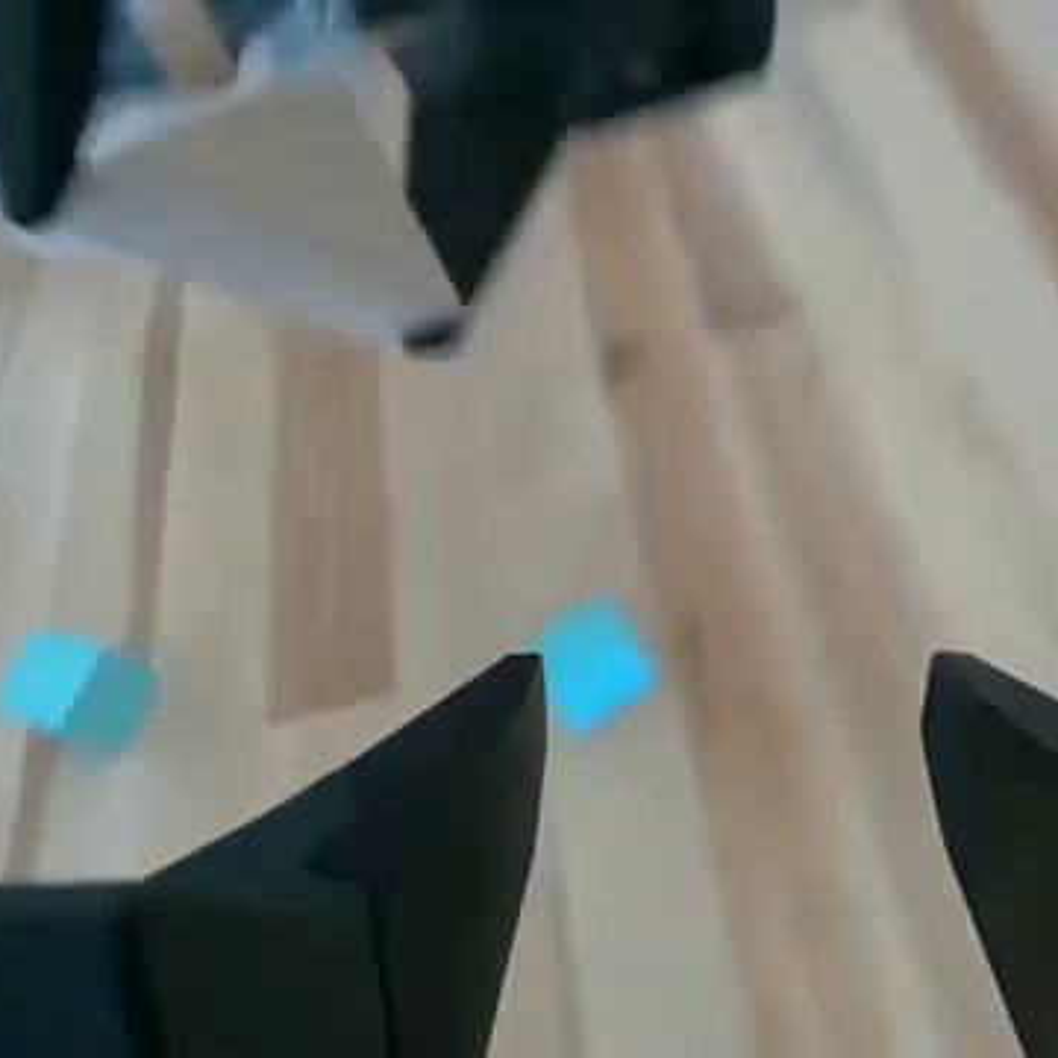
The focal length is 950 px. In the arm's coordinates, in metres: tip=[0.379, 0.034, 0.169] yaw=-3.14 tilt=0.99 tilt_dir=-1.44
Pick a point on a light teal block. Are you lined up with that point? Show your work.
Light teal block: at (80, 689)
Going straight down, the gripper lands at: (819, 979)
Gap right in the picture ≈ -0.226 m
Gap up in the picture ≈ 0.084 m
Picture right, in the arm's axes = (cos(yaw), sin(yaw)) = (cos(-3.14), sin(-3.14)) = (-1.000, -0.002)
Picture up, in the arm's axes = (-sin(yaw), cos(yaw)) = (0.002, -1.000)
Move = gap right · picture right + gap up · picture up = -0.226 · (-1.000, -0.002) + 0.084 · (0.002, -1.000) = (0.226, -0.084) m
New position = tip + move = (0.379, 0.034) + (0.226, -0.084) = (0.605, -0.050) m
Length of the move = √(0.226² + (-0.084)²) = 0.241 m
Lined up (within 0.02 m)? 0.241 ≥ 0.02, so no
